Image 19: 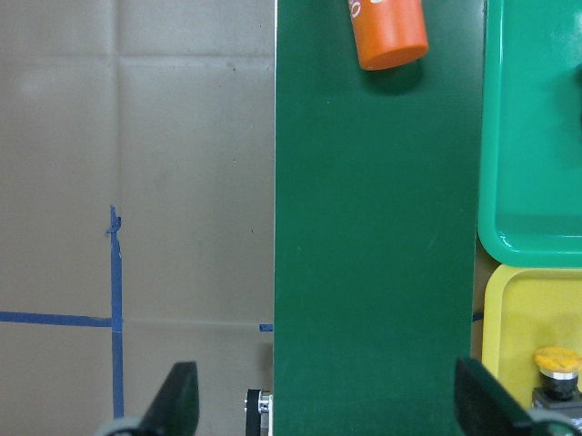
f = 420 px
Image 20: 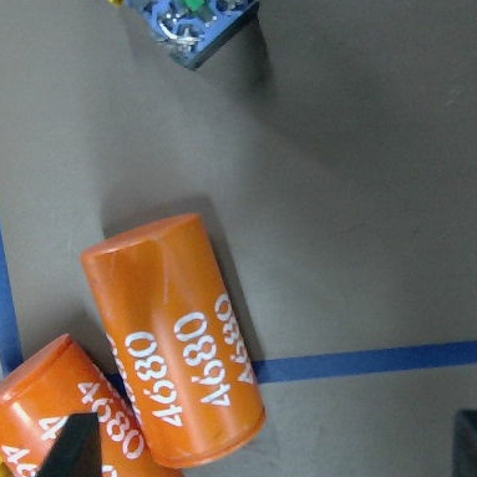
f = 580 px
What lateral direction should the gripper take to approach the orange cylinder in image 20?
Left
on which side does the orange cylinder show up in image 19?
Right
